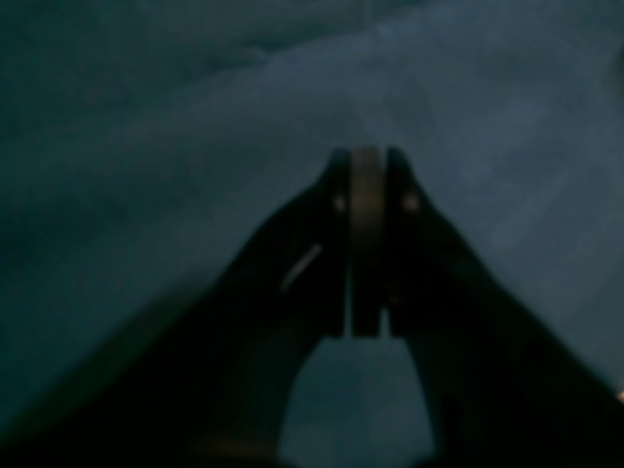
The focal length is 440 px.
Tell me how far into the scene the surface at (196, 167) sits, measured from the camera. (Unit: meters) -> Close to 0.16 meters.
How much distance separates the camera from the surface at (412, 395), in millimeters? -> Approximately 165 millimeters.
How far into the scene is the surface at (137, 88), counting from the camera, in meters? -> Around 0.15 meters.
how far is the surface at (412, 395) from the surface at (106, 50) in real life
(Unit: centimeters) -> 16 centimeters or so.
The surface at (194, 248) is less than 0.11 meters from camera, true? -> no
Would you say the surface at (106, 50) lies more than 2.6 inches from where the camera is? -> yes
